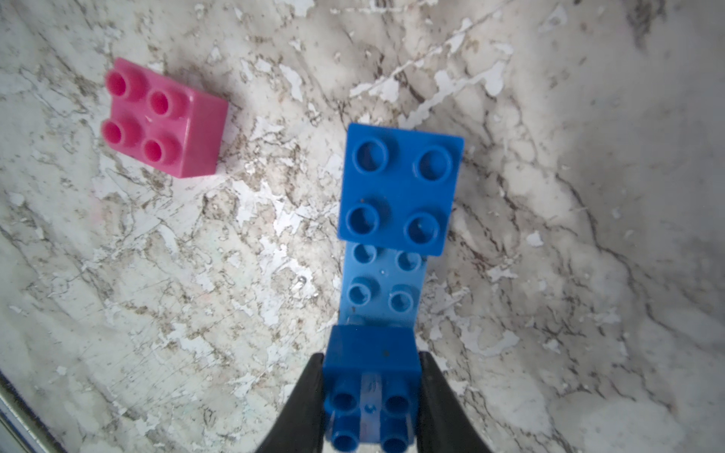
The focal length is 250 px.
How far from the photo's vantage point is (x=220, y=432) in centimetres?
15.6

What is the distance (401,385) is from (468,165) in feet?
0.260

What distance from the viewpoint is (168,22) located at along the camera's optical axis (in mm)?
103

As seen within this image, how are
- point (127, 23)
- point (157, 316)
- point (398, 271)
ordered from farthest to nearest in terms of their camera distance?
1. point (157, 316)
2. point (127, 23)
3. point (398, 271)

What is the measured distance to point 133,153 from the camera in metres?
0.098

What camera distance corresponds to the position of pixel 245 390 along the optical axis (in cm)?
14.5

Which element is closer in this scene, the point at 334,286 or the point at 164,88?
the point at 164,88

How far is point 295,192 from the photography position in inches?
4.50

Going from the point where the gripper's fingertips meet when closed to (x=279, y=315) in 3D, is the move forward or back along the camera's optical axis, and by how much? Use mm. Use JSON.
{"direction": "forward", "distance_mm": 35}

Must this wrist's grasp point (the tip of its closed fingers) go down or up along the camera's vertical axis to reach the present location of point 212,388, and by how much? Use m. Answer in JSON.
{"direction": "down", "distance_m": 0.038}

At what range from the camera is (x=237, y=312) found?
0.133m

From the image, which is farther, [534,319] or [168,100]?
[534,319]

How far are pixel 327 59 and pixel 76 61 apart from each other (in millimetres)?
113

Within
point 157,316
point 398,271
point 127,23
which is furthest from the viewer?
point 157,316

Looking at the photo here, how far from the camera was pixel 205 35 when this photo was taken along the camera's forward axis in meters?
0.103

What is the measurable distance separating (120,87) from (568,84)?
162 millimetres

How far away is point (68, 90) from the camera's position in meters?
0.115

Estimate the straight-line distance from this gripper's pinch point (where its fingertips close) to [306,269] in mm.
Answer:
50

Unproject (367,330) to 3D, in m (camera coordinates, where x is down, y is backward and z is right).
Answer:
(0.033, -0.086, 0.001)

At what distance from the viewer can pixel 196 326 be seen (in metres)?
0.138

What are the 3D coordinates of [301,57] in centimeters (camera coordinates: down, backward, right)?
(-6.2, -10.1, -2.5)

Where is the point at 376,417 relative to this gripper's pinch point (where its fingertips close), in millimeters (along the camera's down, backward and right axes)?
(3, 19, 3)

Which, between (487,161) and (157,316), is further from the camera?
(157,316)

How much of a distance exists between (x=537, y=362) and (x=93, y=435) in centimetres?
27.7

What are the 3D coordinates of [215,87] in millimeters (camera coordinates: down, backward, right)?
(-55, -107, -63)

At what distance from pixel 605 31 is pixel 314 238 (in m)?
0.131

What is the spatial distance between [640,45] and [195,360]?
23.9cm
